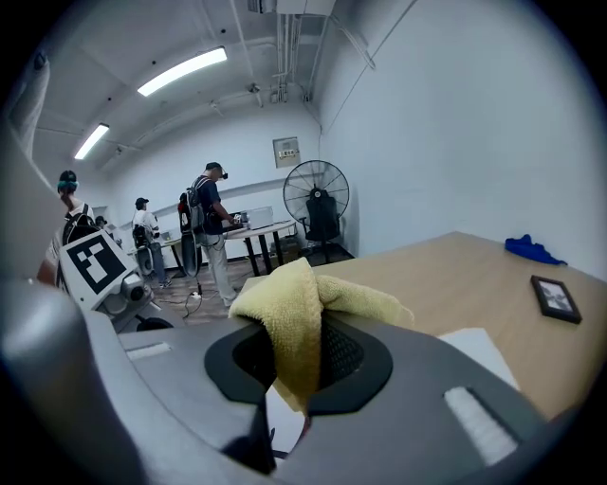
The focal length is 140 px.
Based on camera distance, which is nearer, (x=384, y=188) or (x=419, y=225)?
(x=419, y=225)

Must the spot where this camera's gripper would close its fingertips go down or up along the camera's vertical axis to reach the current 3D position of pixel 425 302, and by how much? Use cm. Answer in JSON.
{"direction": "down", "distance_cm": 7.9}

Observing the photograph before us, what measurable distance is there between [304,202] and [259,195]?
3.923ft

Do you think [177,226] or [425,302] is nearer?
[425,302]

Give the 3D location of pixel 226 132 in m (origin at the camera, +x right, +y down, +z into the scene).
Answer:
(-1.459, -1.960, 2.101)

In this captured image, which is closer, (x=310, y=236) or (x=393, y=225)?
(x=393, y=225)

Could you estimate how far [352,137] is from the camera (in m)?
1.351

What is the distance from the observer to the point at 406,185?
835mm

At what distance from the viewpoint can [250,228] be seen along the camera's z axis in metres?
1.647

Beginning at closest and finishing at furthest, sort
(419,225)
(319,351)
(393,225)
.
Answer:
(319,351)
(419,225)
(393,225)

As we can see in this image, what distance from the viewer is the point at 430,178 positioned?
63.0cm

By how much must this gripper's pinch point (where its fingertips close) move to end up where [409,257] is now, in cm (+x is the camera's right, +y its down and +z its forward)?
(35.8, 1.3, 31.0)

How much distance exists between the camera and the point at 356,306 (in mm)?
85

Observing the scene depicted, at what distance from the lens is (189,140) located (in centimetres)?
203.0

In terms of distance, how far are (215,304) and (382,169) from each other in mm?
2242

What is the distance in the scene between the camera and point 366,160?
1.230 m

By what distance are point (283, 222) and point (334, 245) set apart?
1.163 m

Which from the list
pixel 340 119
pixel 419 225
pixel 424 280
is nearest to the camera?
pixel 424 280

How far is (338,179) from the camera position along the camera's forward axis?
1550 mm

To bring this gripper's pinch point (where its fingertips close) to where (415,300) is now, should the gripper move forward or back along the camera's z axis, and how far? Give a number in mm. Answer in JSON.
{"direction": "forward", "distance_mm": 130}

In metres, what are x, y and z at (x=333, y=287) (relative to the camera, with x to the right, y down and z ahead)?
(0.018, 0.032, 0.088)

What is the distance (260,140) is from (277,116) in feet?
1.892

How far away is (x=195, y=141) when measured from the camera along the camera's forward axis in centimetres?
206.0

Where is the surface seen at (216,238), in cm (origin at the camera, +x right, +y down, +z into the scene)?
(-90.3, 0.8, 133.2)

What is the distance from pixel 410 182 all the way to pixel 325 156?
189.2 cm

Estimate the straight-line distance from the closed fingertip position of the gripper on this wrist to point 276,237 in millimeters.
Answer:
1951

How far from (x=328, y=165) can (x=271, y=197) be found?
136.3 centimetres
